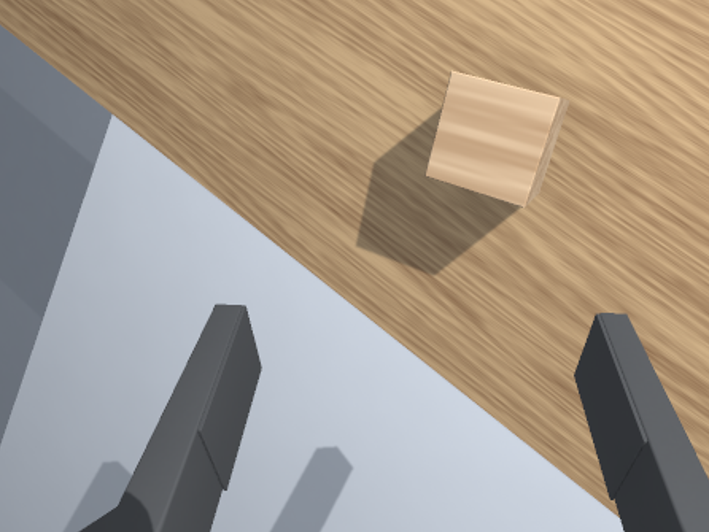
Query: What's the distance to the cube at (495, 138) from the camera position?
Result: 0.171 meters
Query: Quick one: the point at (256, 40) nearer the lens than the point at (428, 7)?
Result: Nope
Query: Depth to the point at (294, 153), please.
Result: 0.255 meters
